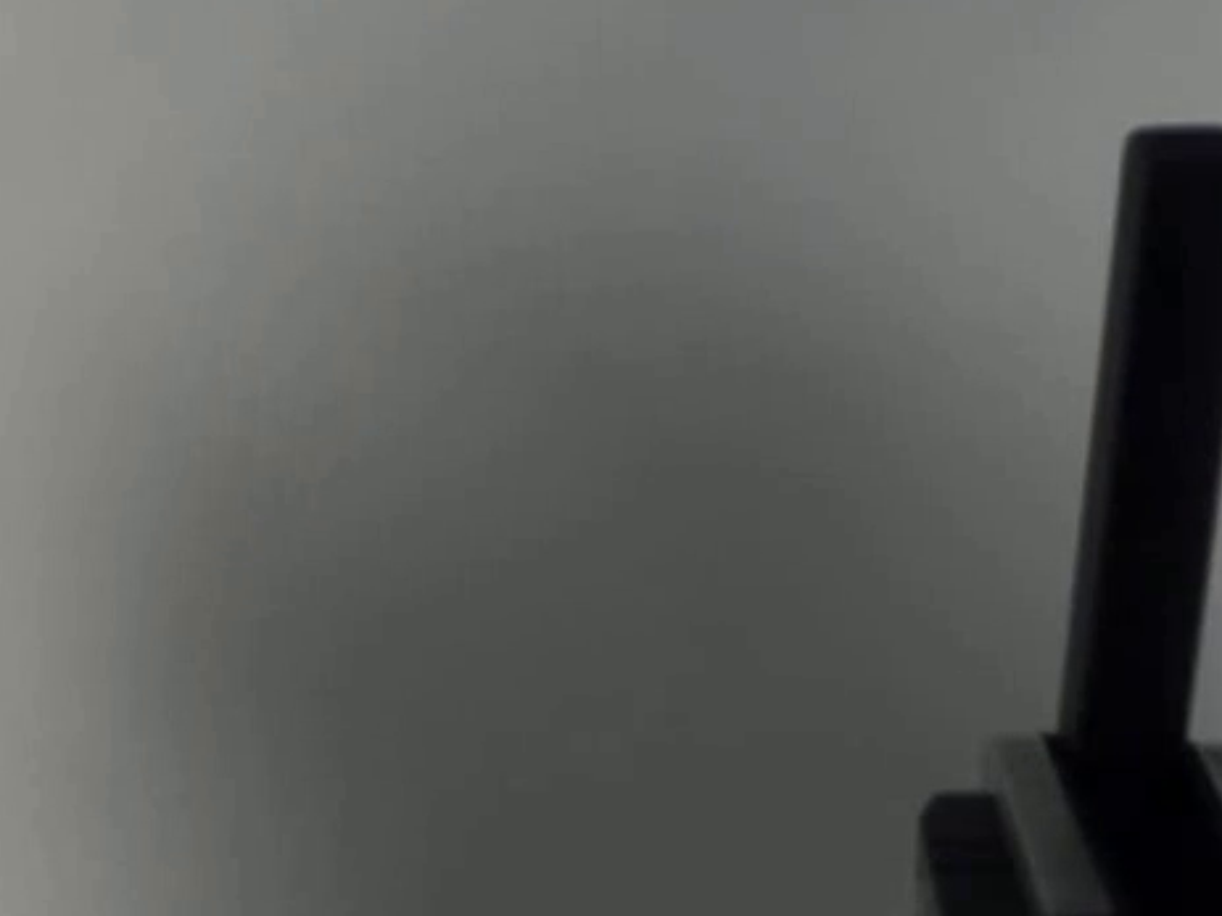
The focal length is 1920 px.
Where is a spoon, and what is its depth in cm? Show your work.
Pixel: (1162, 431)
Opposite edges: (1118, 793), (1196, 127)
Apparent size = √((1196 − 1118)² + (793 − 127)²) = 671 px
Physical size ≈ 5.5 cm
Depth = focal length × physical size ÷ apparent size = 1920 × 5.5 ÷ 671 = 15.7 cm
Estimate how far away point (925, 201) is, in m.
0.30
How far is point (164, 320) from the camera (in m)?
0.33
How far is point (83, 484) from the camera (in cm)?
33.2
